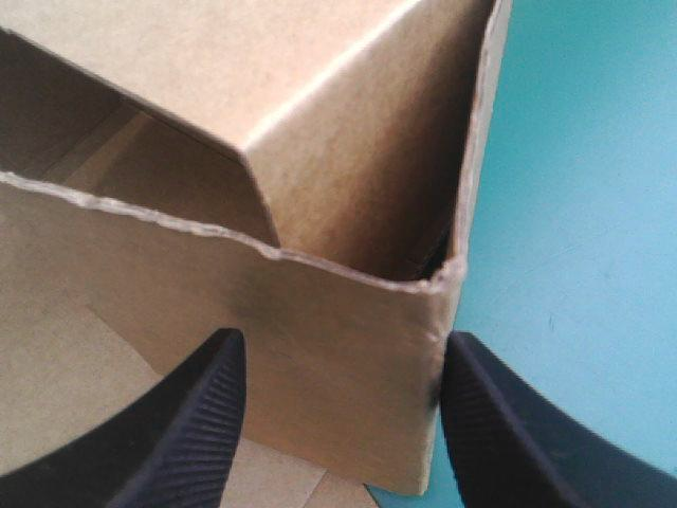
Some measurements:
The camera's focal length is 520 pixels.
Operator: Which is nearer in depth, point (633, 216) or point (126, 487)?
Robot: point (126, 487)
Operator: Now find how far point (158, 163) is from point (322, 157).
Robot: about 27.6 centimeters
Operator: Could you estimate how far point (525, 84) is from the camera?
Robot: about 32.2 centimeters
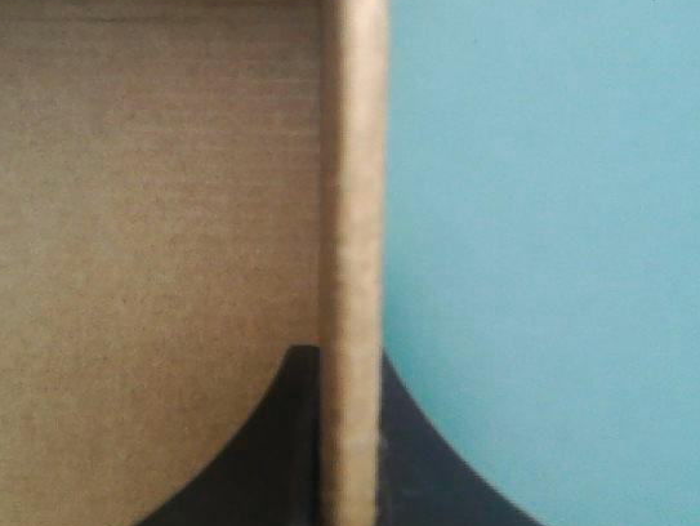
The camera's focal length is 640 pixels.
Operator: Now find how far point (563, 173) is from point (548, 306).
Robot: about 7.9 centimeters
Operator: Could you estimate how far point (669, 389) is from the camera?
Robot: about 35.1 centimeters
